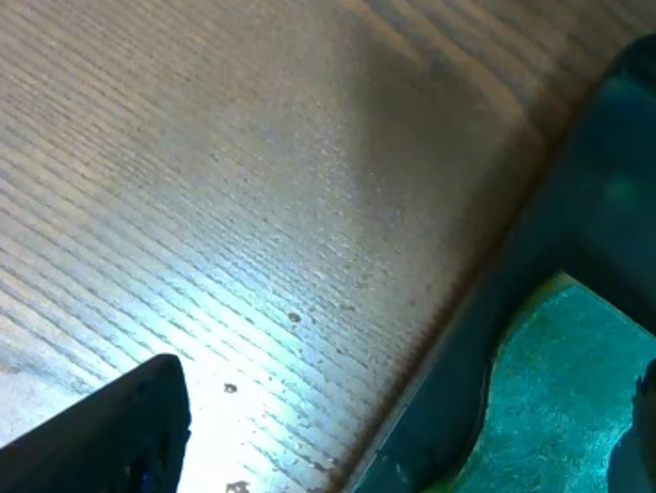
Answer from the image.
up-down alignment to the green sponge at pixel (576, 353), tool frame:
84 millimetres down
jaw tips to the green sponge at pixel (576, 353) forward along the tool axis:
101 millimetres
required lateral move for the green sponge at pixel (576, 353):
right
